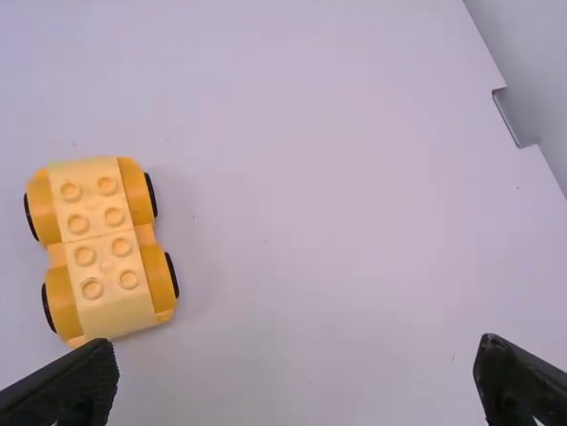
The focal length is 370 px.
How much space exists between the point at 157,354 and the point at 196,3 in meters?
0.248

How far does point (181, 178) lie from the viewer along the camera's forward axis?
9.44 inches

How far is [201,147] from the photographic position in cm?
25.0

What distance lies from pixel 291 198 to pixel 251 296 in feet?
0.239

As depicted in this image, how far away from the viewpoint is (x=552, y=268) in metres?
0.323

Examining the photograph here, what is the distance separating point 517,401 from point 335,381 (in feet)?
0.560

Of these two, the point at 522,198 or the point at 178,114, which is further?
the point at 522,198

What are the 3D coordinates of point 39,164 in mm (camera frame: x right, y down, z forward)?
(-140, -28, 216)

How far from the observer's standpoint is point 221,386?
8.30 inches

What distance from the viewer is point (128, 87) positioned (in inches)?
9.71

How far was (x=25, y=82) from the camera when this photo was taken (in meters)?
0.227

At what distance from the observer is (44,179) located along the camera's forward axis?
188mm

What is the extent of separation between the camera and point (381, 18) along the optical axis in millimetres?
346

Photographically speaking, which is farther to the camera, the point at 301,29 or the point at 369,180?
the point at 301,29

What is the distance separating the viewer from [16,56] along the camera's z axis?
230mm

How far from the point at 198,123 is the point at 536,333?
31.1cm

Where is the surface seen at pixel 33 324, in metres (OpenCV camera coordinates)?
(-0.128, 0.057, 0.192)

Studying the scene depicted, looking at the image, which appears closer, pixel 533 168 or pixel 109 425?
pixel 109 425

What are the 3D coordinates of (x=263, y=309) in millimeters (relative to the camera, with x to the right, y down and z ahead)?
(-13, 60, 231)

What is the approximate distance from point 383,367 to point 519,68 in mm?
344

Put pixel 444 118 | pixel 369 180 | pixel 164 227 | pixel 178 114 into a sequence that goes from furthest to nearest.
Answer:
pixel 444 118 > pixel 369 180 > pixel 178 114 > pixel 164 227

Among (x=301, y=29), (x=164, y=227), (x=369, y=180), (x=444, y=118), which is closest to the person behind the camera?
(x=164, y=227)

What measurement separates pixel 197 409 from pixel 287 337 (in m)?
0.065
